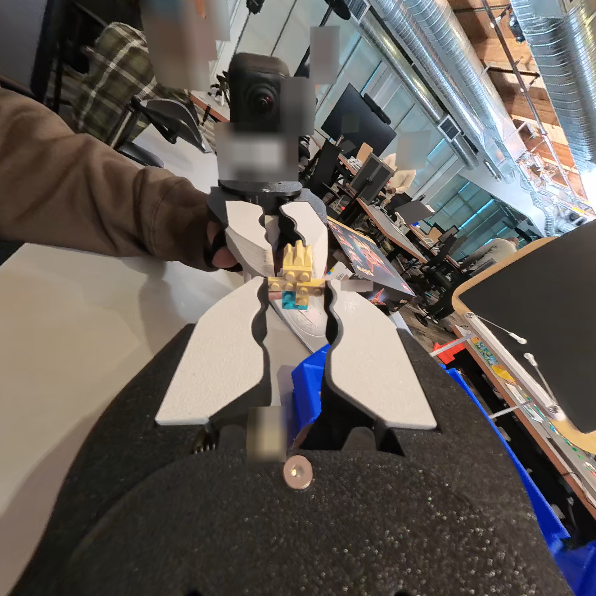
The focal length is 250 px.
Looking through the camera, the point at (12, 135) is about 233 mm away.
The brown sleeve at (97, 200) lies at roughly 258 mm from the camera.
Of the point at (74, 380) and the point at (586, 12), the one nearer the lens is the point at (74, 380).
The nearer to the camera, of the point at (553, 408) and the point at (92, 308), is the point at (92, 308).
